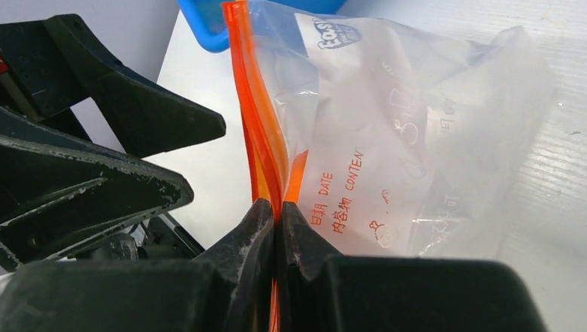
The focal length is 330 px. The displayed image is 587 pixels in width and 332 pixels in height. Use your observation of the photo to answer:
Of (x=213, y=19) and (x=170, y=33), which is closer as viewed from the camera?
(x=213, y=19)

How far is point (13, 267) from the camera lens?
0.135 m

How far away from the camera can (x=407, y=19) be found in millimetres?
334

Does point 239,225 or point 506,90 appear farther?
point 506,90

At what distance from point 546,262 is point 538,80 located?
0.142 metres

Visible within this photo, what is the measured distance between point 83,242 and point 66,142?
0.047 metres

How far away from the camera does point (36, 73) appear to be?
0.573ft

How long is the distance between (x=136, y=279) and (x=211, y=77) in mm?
521

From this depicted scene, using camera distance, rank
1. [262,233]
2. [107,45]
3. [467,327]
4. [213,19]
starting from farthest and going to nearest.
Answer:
[107,45] > [213,19] > [262,233] > [467,327]

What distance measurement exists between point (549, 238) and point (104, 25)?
67.1 centimetres

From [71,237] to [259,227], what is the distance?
0.098 metres

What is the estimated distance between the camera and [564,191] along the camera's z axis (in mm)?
249

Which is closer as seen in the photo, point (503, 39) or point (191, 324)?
point (191, 324)

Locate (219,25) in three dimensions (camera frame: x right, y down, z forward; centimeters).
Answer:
(-8.4, -15.9, 36.3)

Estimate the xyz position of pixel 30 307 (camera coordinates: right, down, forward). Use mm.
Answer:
(-26, 14, 30)

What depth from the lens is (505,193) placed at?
0.883ft

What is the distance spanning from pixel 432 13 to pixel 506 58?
0.084 meters

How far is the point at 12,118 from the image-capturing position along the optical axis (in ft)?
0.413

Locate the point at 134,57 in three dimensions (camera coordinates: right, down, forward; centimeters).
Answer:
(-30.3, -20.7, 60.2)

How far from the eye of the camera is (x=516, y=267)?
26.1 centimetres

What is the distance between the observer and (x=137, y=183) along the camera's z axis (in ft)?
0.455

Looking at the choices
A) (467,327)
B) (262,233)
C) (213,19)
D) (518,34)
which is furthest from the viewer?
(213,19)

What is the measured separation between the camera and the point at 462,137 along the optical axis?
28.1 centimetres
